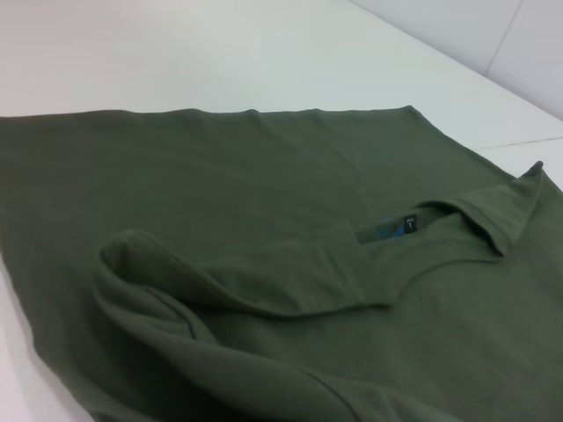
Question: Please compute the straight-line distance between the shirt at <265, 176> and the point at <306, 307>. Answer in mm. A rough figure will do. Return JSON.
Answer: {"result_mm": 155}

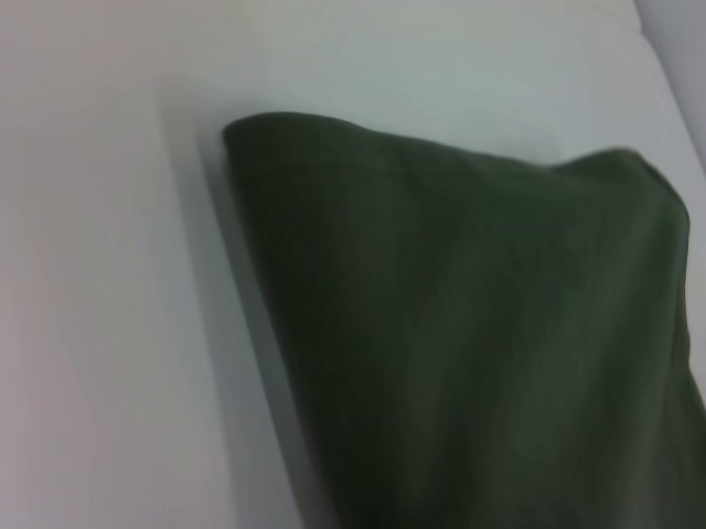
Question: Please compute the straight-line distance between the point at <264, 483> and the point at <513, 56>. Answer in mm. A rough figure will do. Return JSON.
Answer: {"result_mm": 333}

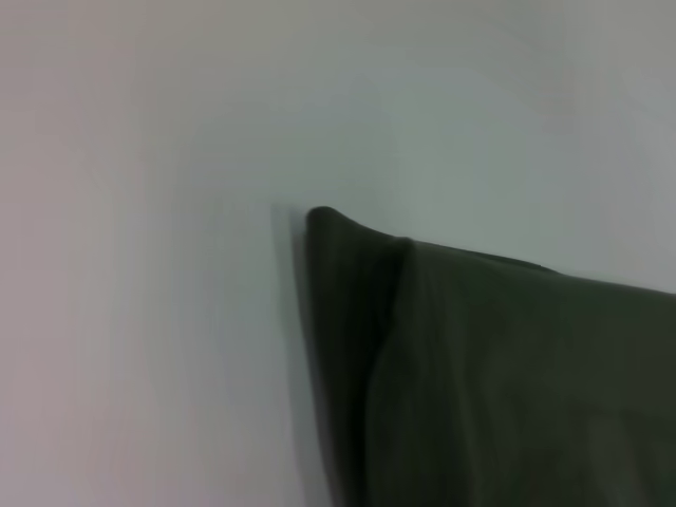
Question: Please compute the straight-line distance between the point at <177, 391> and the point at <89, 205>. Answer in mm. A rough figure will do. Return JSON.
Answer: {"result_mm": 60}

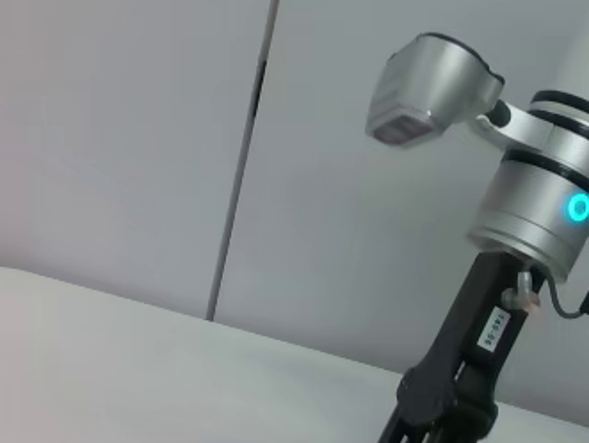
Question: Please compute the straight-line distance between the point at <40, 13> and the point at <470, 100>. Answer in mm. A rough figure will do. Return JSON.
Answer: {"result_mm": 423}

